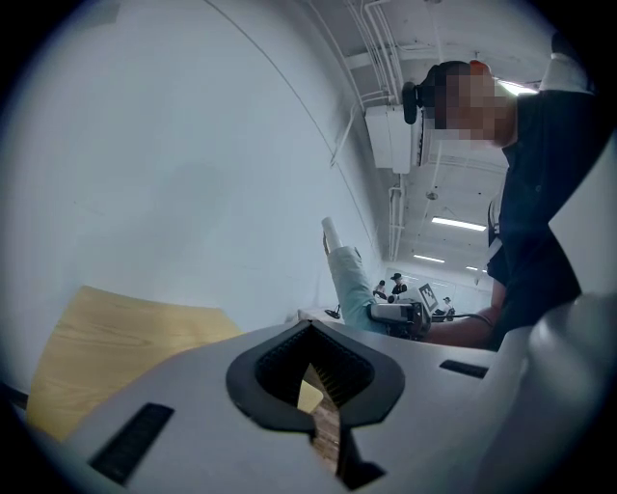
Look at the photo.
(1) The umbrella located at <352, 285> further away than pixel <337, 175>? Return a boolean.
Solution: false
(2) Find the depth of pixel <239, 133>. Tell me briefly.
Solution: About 21.5 inches from the camera.
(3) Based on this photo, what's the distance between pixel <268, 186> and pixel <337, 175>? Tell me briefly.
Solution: approx 35.5 inches
